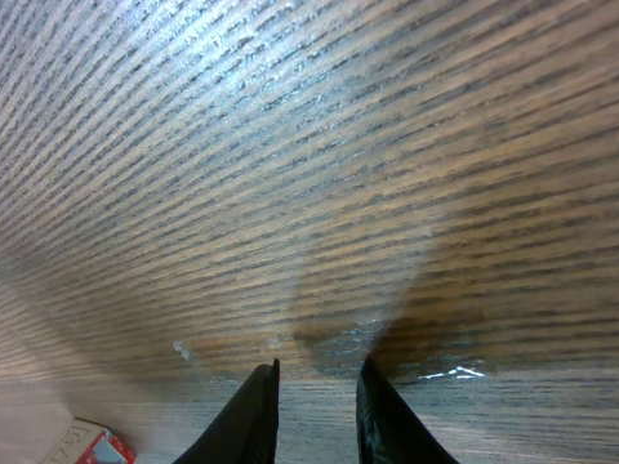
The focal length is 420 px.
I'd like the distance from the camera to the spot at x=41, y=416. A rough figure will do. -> About 25 cm.
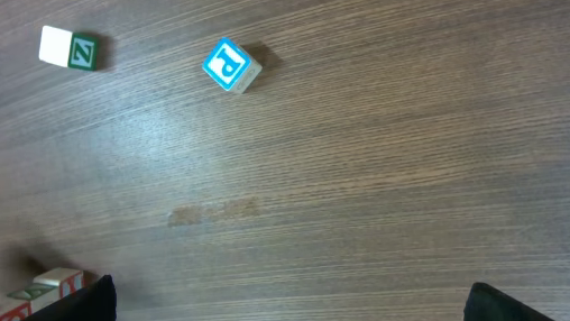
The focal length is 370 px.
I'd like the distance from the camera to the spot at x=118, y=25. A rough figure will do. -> About 33 cm.
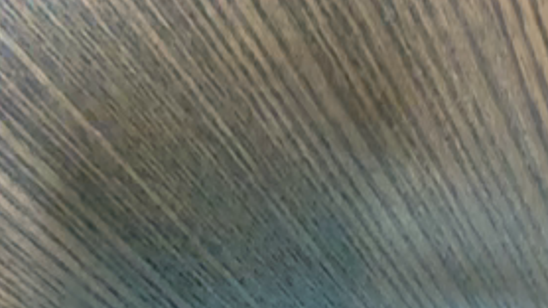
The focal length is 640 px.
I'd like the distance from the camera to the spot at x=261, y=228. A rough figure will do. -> About 11 cm.
